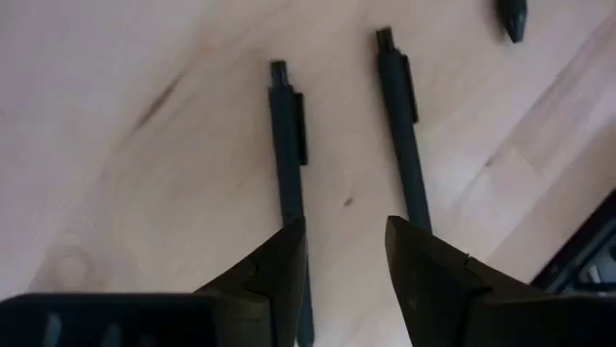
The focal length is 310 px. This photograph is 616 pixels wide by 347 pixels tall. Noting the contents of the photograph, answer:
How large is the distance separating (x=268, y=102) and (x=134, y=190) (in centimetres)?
6.8

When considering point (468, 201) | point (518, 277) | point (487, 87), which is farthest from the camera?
point (518, 277)

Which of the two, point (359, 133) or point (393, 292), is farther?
point (393, 292)

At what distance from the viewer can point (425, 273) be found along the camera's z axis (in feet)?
0.23

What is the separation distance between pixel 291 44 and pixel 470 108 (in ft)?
0.32

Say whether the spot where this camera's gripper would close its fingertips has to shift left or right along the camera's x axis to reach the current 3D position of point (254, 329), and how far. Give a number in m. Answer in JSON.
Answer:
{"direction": "left", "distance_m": 0.020}

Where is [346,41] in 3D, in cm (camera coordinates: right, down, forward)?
(1.5, -5.7, 13.3)

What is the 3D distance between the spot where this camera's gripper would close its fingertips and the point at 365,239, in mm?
66

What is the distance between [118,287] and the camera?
0.472ft

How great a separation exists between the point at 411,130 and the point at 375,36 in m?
0.04

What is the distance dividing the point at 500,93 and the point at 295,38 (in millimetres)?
111

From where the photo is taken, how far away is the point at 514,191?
0.615 feet

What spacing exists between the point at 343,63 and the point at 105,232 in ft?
0.41

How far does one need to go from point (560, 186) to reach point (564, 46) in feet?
0.28

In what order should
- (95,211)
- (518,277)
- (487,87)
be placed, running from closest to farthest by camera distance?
(95,211) < (487,87) < (518,277)

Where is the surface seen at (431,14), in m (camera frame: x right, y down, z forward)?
(0.054, -0.072, 0.138)

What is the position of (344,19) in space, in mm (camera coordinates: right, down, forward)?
(14, -65, 129)

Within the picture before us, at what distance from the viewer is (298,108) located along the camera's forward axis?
0.13 m

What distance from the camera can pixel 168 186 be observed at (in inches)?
5.29

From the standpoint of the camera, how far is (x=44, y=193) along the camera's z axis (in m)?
0.12

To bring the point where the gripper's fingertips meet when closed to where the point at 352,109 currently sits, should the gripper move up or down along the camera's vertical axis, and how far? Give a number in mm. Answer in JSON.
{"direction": "up", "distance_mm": 50}

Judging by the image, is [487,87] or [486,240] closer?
[487,87]

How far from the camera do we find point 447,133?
0.528ft

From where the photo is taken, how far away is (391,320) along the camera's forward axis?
19.8cm

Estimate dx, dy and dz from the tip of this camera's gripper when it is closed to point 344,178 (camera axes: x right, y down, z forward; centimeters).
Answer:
(0.6, -1.8, 4.5)

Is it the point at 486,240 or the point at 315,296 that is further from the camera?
the point at 486,240

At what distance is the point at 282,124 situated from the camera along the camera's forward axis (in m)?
0.13
